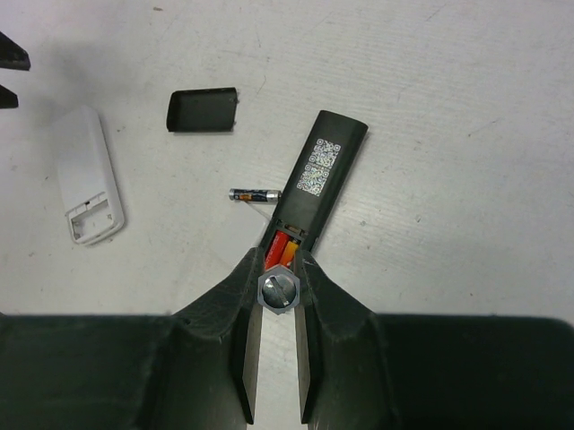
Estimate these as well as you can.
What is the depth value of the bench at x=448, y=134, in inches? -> 9.7 in
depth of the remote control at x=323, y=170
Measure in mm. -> 256 mm
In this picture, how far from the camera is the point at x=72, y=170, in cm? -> 33.4 cm
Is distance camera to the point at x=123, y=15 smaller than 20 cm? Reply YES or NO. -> NO
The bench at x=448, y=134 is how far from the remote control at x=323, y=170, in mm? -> 92 mm
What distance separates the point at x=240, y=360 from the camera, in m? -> 0.066 m
